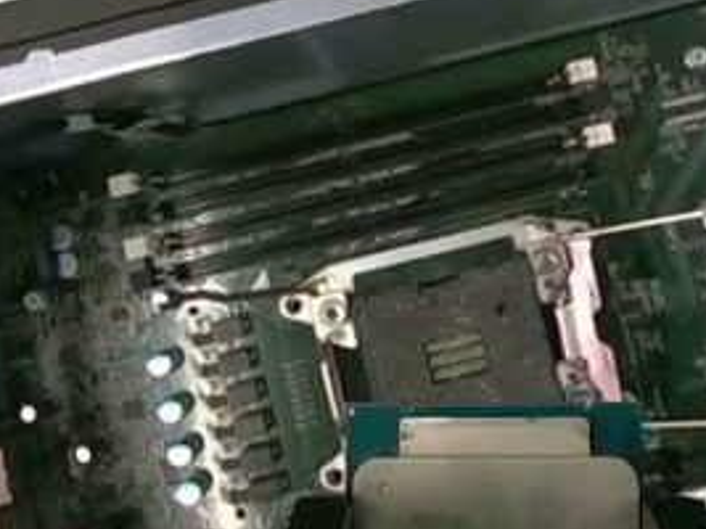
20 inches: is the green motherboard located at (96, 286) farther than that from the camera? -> no
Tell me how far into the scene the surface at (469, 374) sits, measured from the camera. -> The camera sees the surface at (469, 374) at a depth of 13.3 inches.
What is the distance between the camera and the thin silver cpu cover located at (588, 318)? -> In camera coordinates, the thin silver cpu cover located at (588, 318) has a depth of 12.8 inches.
